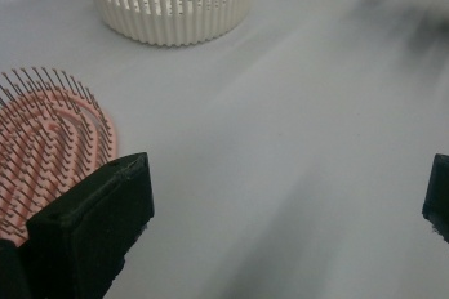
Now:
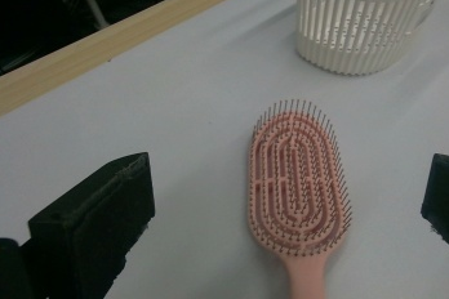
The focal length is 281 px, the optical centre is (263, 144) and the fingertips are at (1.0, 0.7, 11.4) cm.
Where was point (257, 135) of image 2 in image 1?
out of view
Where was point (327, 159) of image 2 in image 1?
[96, 147]
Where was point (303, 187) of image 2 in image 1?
[42, 192]
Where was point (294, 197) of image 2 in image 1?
[22, 208]
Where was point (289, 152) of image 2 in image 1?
[35, 143]
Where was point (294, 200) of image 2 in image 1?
[19, 212]
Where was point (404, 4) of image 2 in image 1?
out of view
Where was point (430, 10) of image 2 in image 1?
out of view
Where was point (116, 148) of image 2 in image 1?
out of view
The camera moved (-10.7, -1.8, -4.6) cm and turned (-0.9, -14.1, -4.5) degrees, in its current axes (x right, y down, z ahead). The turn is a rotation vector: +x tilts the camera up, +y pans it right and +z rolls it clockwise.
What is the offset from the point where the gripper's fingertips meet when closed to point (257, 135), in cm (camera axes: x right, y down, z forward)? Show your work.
Match in image 1: out of view, so can't triangulate
Depth ≈ 23.8 cm
Right of the camera = (x - centre x) * depth / focal length = (257 - 263) * 23.8 / 281 = -0.5 cm
Down from the camera = (y - centre y) * depth / focal length = (135 - 144) * 23.8 / 281 = -0.8 cm
From the fingertips = (right, down, depth) - fingertips = (-0.5, -0.8, 23.8) - (1.0, 0.7, 11.4) = (-1.5, -1.5, 12.4) cm
Between the fingers? no
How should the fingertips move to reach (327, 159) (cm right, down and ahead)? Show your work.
Match in image 1: (96, 147)
Lens distortion: small
Corrected for the turn = (96, 147) rotated by (0.9, 14.1, 4.5) degrees = (179, 133)
Shift in x = 179 - 327 = -148 px
Pixels from centre = 179 - 263 = -84 px
Depth = (focal length * move right - pixels from centre * move ahead) / shift = (281 * (-10.7) - (-84) * (-4.6)) / (-148) = (-3006.7 - 386.4) / (-148) = -3393.1 / (-148) = 22.9 cm
Right of the camera = (x - centre x) * depth / focal length = (327 - 263) * 22.9 / 281 = 5.2 cm
Down from the camera = (y - centre y) * depth / focal length = (159 - 144) * 22.9 / 281 = 1.2 cm
From the fingertips = (right, down, depth) - fingertips = (5.2, 1.2, 22.9) - (1.0, 0.7, 11.4) = (4.2, 0.5, 11.5) cm
Between the fingers? no
